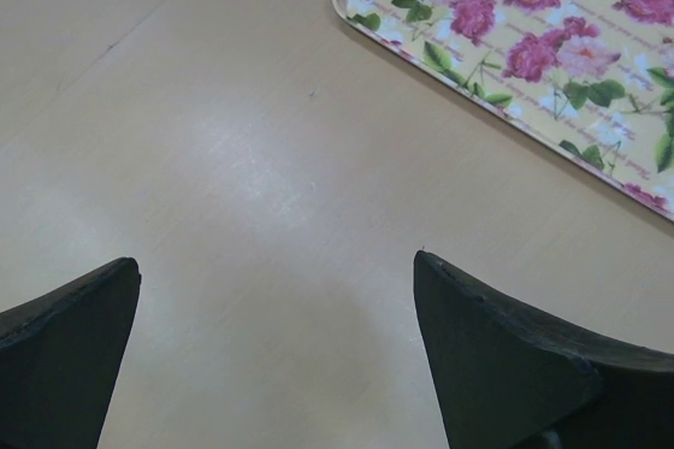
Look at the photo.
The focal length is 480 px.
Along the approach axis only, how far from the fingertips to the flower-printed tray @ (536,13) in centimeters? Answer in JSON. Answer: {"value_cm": 22.2}
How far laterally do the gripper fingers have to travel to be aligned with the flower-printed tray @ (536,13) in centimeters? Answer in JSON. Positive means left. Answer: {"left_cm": -17.2}
